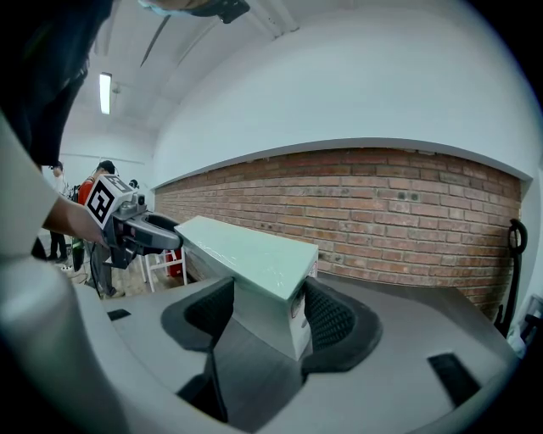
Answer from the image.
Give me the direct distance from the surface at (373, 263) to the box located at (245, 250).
approximately 713 mm
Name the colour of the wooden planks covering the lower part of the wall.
The lower part of the wall is covered in reddish-brown bricks, not wooden planks.
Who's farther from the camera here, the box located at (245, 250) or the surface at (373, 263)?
the surface at (373, 263)
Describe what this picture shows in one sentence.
A gripper's black jaws hold a pale green and white box over a grey table, with another gripper beside it, a brick wall behind and people in the background.
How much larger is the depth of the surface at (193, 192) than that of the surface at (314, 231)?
approximately 744 mm
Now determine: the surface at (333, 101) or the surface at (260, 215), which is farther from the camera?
the surface at (260, 215)
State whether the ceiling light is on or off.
It is on.
